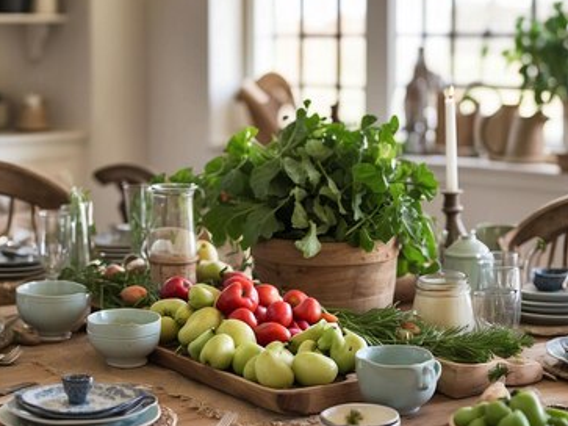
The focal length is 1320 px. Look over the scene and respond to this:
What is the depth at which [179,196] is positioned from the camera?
238cm

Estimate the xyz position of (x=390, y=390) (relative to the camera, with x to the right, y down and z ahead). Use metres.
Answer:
(0.15, 0.25, 1.85)

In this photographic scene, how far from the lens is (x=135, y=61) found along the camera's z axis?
16.5ft

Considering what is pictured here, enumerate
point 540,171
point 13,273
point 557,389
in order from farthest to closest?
1. point 540,171
2. point 13,273
3. point 557,389

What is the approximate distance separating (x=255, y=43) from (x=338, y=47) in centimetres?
36

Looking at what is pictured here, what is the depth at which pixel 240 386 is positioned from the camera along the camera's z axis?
1.97 meters

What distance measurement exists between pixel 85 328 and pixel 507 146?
199 centimetres

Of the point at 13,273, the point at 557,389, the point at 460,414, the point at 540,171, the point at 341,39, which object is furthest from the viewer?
the point at 341,39

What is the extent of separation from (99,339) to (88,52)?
2.89 m

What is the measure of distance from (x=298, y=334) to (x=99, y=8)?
3058mm

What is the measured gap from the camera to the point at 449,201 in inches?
103

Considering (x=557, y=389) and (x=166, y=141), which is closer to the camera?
(x=557, y=389)

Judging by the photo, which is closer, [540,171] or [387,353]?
[387,353]

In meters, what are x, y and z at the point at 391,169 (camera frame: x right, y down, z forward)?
(0.19, -0.08, 2.34)

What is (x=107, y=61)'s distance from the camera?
16.2ft

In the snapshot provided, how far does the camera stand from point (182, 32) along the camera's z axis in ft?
16.1

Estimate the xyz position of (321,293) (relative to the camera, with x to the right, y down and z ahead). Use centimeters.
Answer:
(7, 14, 231)

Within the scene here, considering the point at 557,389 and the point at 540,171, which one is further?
the point at 540,171

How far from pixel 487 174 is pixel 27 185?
58.1 inches

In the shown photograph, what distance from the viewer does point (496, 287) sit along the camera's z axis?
217cm

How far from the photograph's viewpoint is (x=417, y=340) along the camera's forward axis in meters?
2.07

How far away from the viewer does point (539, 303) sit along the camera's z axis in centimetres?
251

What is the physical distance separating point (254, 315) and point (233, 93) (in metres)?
2.85
